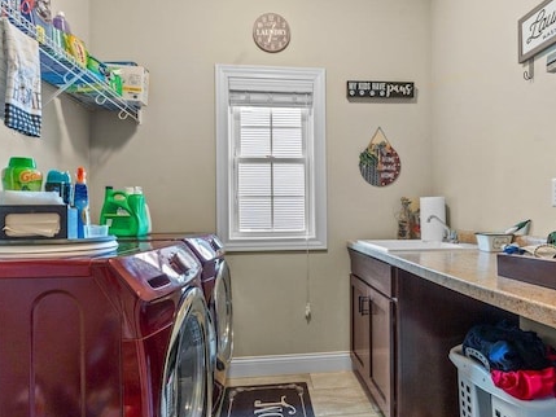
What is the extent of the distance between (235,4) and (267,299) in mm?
2004

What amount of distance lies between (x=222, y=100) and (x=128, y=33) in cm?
72

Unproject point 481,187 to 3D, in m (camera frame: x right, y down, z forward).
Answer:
(1.17, -0.12, 2.22)

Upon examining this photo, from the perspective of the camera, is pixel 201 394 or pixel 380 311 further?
pixel 380 311

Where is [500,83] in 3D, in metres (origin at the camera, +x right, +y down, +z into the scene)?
(1.15, -0.65, 2.00)

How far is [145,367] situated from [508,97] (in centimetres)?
198

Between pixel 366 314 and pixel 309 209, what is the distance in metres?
0.84

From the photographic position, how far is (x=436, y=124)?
9.12 ft

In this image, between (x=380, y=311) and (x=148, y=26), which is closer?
(x=380, y=311)

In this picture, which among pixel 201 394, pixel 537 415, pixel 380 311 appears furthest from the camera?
pixel 380 311

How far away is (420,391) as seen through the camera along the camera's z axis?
1.78m

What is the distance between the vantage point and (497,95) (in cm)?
204

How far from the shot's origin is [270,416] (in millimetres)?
2184

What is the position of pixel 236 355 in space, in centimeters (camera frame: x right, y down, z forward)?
(-27, 99, 276)

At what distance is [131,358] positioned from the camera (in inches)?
37.3

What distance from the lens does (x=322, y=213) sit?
2.78 m

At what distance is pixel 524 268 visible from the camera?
1063mm

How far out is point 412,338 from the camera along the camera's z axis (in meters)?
1.78

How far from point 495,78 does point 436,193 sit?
0.94 m

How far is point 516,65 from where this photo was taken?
1873 millimetres

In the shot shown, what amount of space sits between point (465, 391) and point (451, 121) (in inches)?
66.0

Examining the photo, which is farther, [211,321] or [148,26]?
[148,26]

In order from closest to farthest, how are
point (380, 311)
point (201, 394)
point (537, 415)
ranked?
point (537, 415), point (201, 394), point (380, 311)
